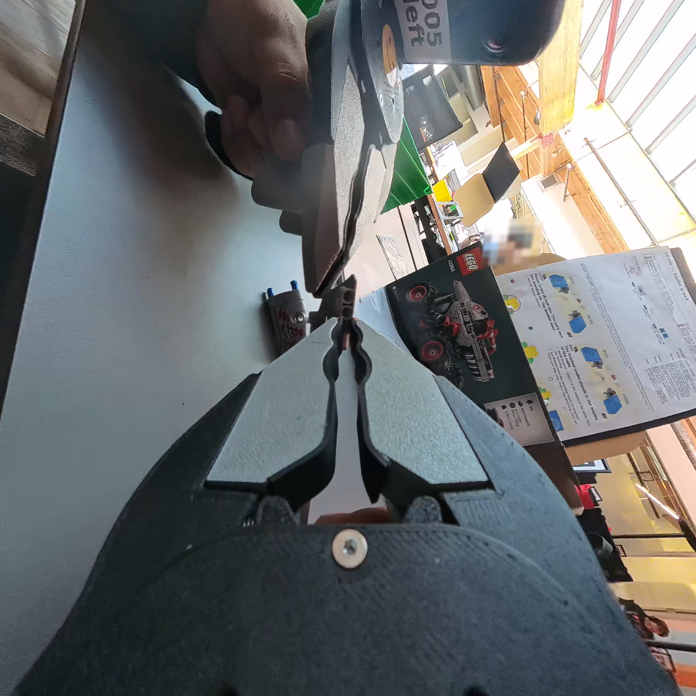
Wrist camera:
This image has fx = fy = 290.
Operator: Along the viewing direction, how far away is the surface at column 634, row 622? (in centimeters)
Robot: 332
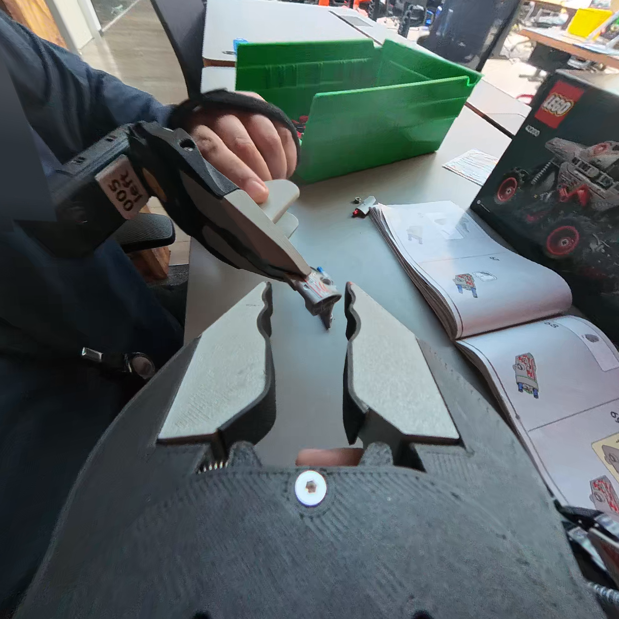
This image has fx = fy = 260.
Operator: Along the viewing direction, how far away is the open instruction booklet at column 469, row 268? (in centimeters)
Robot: 26
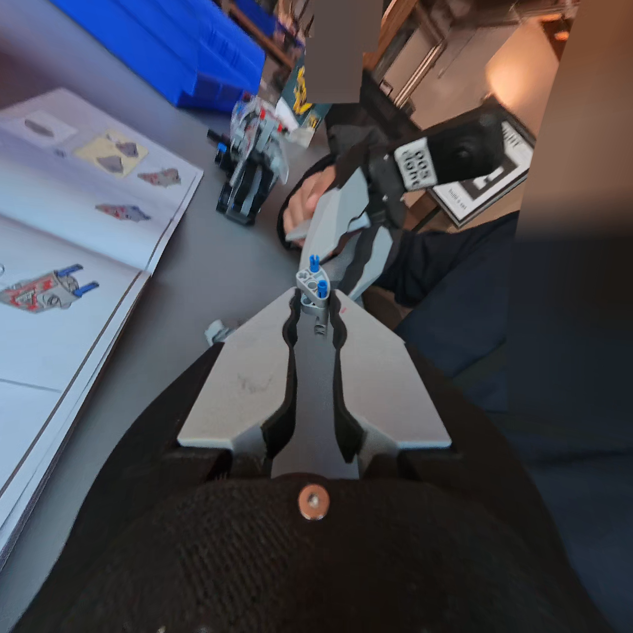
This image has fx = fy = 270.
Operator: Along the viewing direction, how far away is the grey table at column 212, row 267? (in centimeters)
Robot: 23
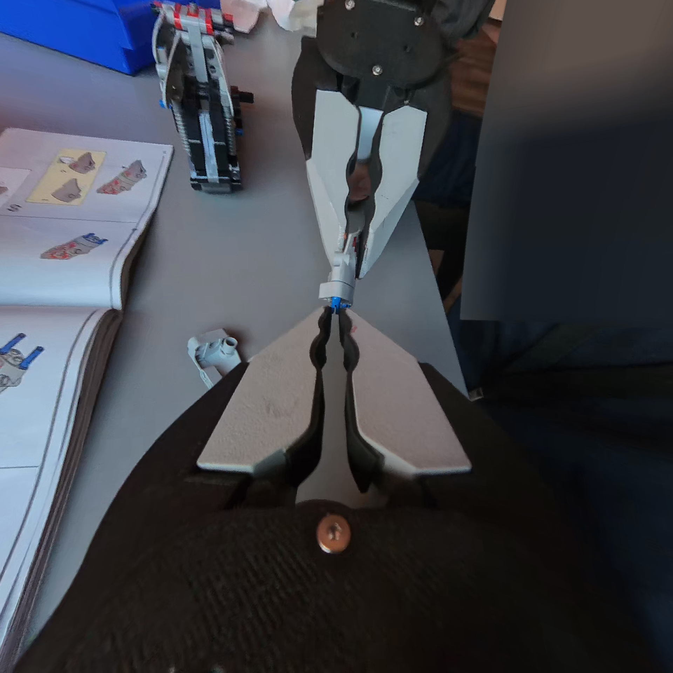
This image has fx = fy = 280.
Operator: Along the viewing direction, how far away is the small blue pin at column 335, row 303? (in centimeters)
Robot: 14
